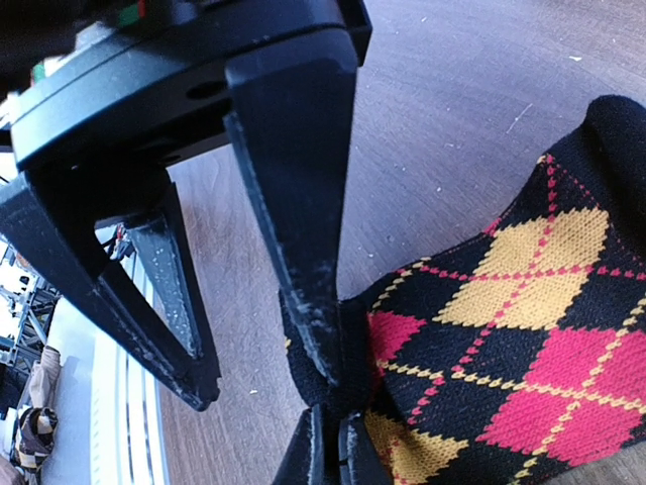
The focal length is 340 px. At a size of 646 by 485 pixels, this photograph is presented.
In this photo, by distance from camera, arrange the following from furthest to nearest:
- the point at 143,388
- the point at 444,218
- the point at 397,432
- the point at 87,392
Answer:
the point at 87,392, the point at 143,388, the point at 444,218, the point at 397,432

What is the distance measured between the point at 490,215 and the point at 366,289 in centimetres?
4.8

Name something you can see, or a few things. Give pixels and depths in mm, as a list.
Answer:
- sock (525, 334): 75 mm

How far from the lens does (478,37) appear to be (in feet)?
0.476

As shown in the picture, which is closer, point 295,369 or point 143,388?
point 295,369

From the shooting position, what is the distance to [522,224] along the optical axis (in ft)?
0.290

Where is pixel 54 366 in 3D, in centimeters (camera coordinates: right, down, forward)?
(-39.9, 18.3, 36.4)

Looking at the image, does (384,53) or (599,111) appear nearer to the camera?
(599,111)

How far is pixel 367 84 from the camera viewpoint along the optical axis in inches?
7.39

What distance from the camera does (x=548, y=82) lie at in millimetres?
107

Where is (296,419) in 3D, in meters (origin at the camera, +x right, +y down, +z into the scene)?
(-0.012, 0.066, 0.114)

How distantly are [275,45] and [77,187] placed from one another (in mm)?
55

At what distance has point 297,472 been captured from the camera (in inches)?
2.38

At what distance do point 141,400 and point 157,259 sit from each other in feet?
0.504

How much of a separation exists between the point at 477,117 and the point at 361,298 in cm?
8.6

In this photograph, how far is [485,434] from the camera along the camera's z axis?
6.9cm

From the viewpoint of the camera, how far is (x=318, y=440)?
0.074m

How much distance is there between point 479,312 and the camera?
8.6cm
